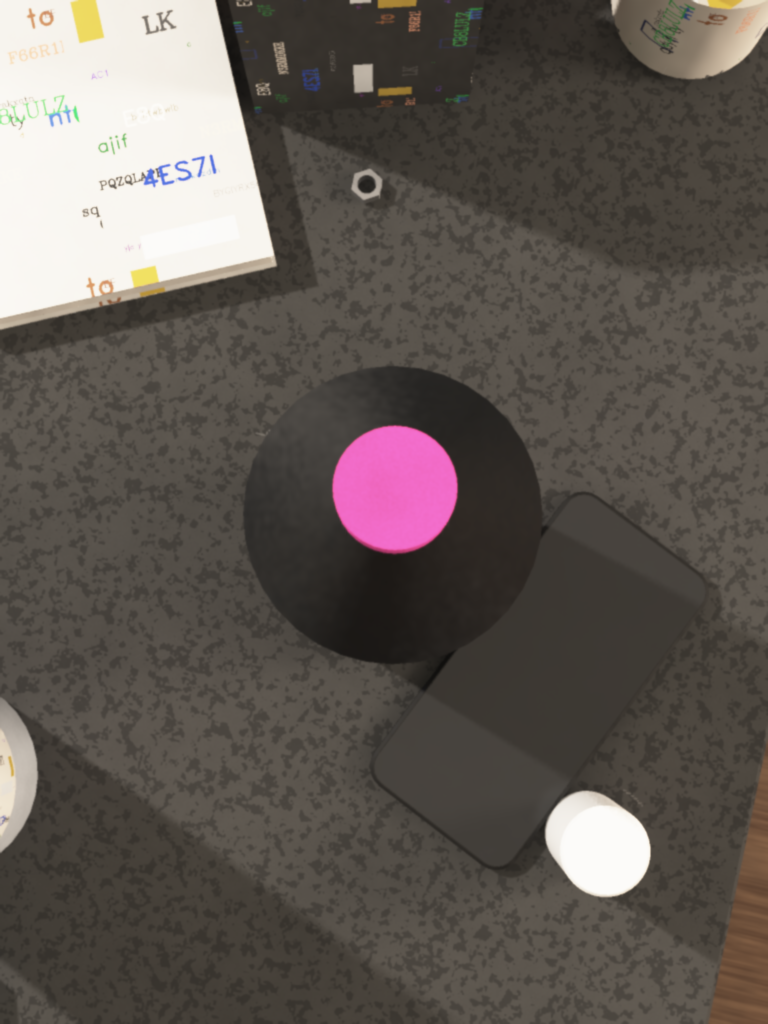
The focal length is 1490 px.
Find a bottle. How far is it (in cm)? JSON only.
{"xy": [392, 515], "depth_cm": 36.0}
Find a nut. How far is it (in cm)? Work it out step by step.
Pixel: (362, 177)
Edge pixels: (363, 203), (370, 169)
Size in pixels = sqrt((370 - 363)**2 + (203 - 169)**2) = 35 px
Physical size ~ 1.6 cm
Depth = focal length * physical size / size in pixels = 1490 * 1.6 / 35 = 68.1 cm
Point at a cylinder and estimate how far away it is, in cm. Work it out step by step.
Pixel: (597, 843)
Edge pixels: (571, 879), (623, 809)
Size in pixels = sqrt((623 - 571)**2 + (879 - 809)**2) = 87 px
Physical size ~ 3.5 cm
Depth = focal length * physical size / size in pixels = 1490 * 3.5 / 87 = 59.9 cm
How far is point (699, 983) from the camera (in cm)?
65.5
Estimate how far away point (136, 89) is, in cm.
66.7
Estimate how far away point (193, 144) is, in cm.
66.5
